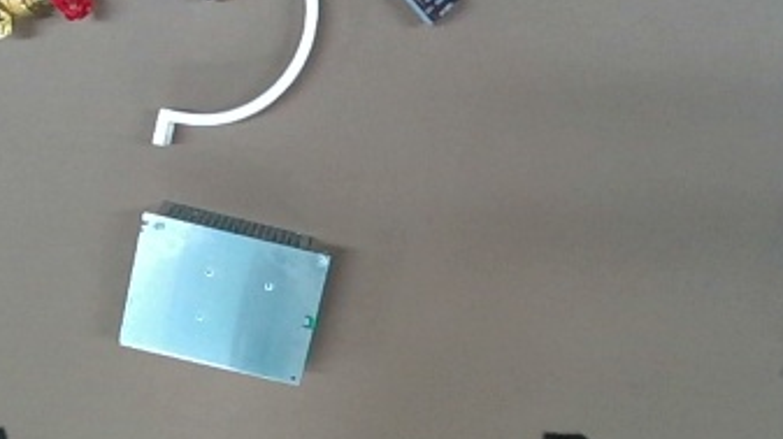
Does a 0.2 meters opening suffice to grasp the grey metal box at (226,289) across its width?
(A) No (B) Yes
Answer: (B) Yes
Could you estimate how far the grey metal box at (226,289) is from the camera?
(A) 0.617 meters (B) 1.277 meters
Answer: (A) 0.617 meters
